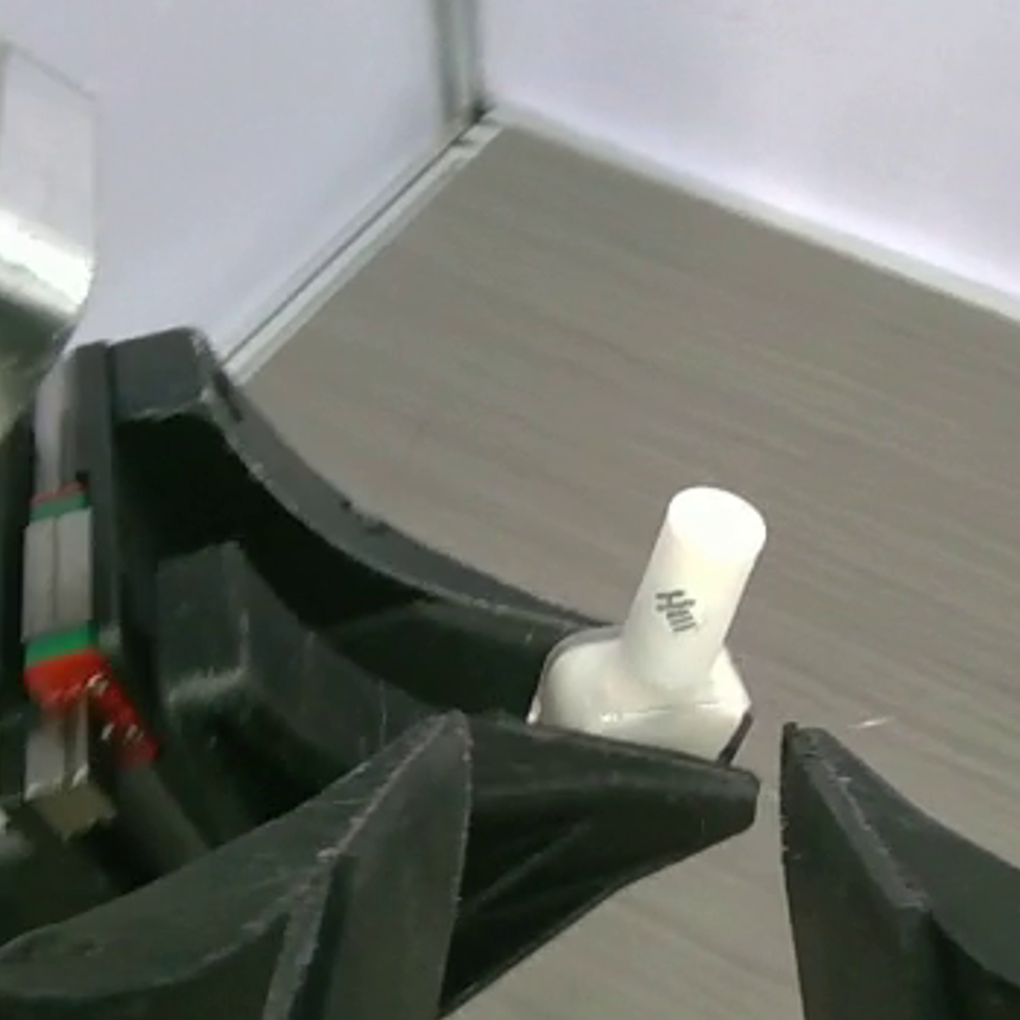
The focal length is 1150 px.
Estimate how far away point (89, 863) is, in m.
0.128
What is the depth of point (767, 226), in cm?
78.8
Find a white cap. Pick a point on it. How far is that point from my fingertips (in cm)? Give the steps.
Where the fingertips would meet: at (608, 756), depth: about 14.9 cm
White cap: at (679, 618), depth: about 17.5 cm
Forward = object depth - fingertip depth = 17.5 - 14.9 = 2.6 cm
Right of the fingertips: about 1.0 cm
Down from the fingertips: about -1.8 cm
Distance = sqrt(forward^2 + right^2 + down^2) = sqrt(2.6^2 + 1.0^2 + (-1.8)^2) = 3.3 cm
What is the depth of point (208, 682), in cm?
12.0
